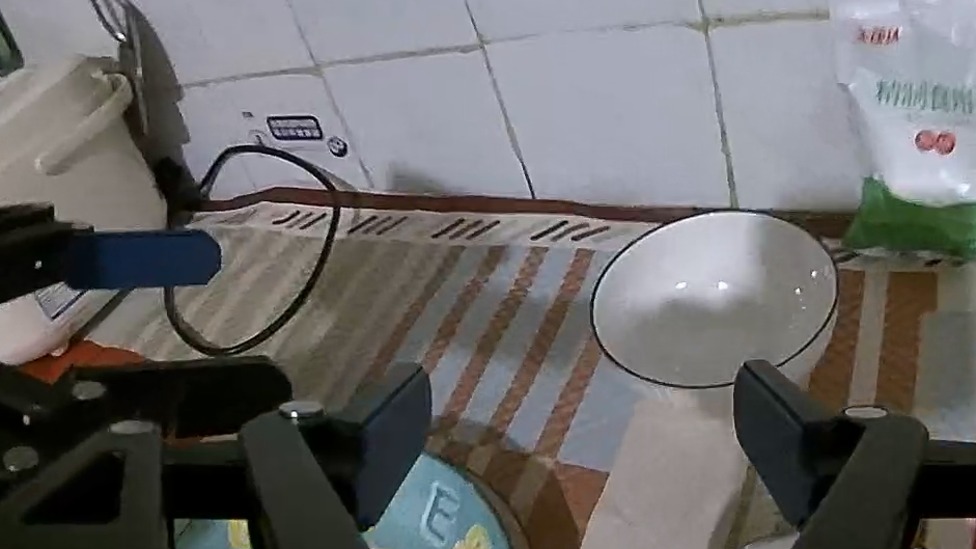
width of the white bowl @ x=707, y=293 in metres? The true width of the white bowl @ x=707, y=293 is 0.12 m.
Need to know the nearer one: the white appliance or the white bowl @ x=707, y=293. Comparing the white appliance and the white bowl @ x=707, y=293, the smaller distance from the camera belongs to the white bowl.
